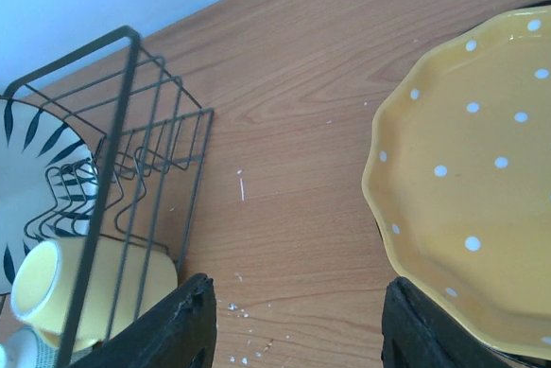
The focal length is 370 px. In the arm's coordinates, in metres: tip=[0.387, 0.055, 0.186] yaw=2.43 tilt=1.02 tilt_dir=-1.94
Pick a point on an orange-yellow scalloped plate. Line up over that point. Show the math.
Orange-yellow scalloped plate: pixel (495, 166)
Going straight down, the gripper lands at: (435, 321)
Error right in the image: about 0.053 m
Error up in the image: about 0.076 m
Image right, in the arm's axes = (cos(yaw), sin(yaw)) = (cos(2.43), sin(2.43)) = (-0.757, 0.653)
Image up, in the arm's axes = (-sin(yaw), cos(yaw)) = (-0.653, -0.757)
Move = error right * image right + error up * image up = 0.053 * (-0.757, 0.653) + 0.076 * (-0.653, -0.757) = (-0.090, -0.023) m
Target = tip + move = (0.387, 0.055) + (-0.090, -0.023) = (0.297, 0.032) m
Distance to move = sqrt((-0.090)^2 + (-0.023)^2) = 0.093 m
Lined up to begin with (within 0.02 m)? 0.093 >= 0.02, so no
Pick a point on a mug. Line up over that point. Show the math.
Mug: pixel (50, 293)
Going straight down, the gripper lands at: (435, 321)
Error right in the image: about -0.236 m
Error up in the image: about 0.017 m
Image right, in the arm's axes = (cos(yaw), sin(yaw)) = (cos(2.43), sin(2.43)) = (-0.757, 0.653)
Image up, in the arm's axes = (-sin(yaw), cos(yaw)) = (-0.653, -0.757)
Move = error right * image right + error up * image up = -0.236 * (-0.757, 0.653) + 0.017 * (-0.653, -0.757) = (0.168, -0.167) m
Target = tip + move = (0.387, 0.055) + (0.168, -0.167) = (0.555, -0.112) m
Distance to move = sqrt(0.168^2 + (-0.167)^2) = 0.237 m
Lined up to begin with (within 0.02 m)? 0.237 >= 0.02, so no
